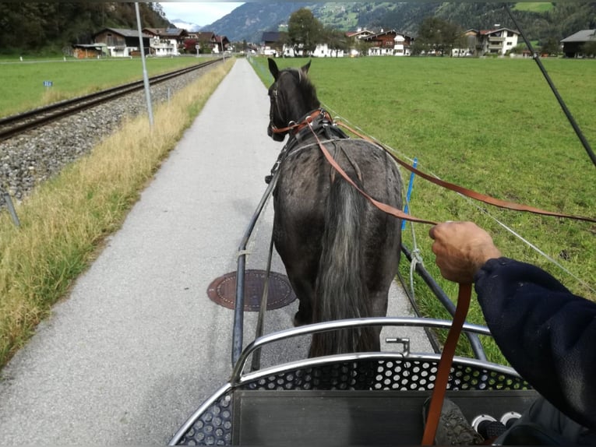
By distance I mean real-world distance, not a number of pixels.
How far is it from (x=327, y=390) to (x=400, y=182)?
163 cm

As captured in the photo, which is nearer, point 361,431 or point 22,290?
point 361,431

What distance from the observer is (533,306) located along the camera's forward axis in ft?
3.22

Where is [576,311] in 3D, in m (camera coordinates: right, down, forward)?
(0.65, 0.20, 0.92)

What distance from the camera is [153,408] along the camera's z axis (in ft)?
9.49

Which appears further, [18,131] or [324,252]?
[18,131]

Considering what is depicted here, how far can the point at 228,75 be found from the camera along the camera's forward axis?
129 feet

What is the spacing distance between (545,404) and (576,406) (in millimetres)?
471

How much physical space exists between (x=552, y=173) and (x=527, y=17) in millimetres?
8522

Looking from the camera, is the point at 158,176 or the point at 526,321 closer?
the point at 526,321

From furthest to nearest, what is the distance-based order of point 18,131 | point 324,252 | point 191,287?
point 18,131
point 191,287
point 324,252

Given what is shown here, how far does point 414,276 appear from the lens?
4739 mm

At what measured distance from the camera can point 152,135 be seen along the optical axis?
1062 cm

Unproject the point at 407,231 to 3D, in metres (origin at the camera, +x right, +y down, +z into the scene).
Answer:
(1.65, 0.12, 5.95)

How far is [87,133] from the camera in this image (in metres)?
12.6

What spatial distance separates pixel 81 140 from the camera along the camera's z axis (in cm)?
1176

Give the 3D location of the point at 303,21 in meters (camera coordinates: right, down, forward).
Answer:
(0.41, -15.14, 29.72)

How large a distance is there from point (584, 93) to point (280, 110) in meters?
28.3

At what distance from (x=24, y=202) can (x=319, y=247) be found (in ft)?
18.1

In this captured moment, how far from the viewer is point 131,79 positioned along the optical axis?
3255 cm

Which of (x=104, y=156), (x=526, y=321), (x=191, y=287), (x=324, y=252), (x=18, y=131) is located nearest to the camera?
(x=526, y=321)

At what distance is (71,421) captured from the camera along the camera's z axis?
2.75 m

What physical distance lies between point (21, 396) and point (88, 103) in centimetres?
1761
